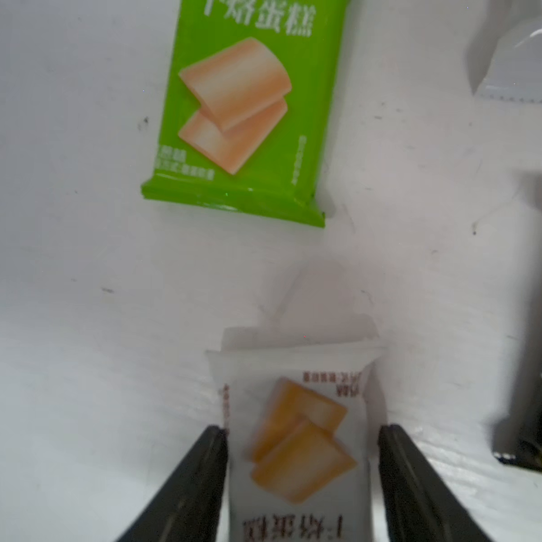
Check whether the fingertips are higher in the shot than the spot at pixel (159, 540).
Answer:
yes
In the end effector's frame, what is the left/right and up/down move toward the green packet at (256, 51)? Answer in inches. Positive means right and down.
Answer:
(-0.5, -3.9)
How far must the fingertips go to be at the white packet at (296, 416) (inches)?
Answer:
0.7
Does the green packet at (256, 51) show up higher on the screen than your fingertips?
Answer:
yes
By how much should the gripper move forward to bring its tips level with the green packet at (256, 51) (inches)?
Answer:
1.3
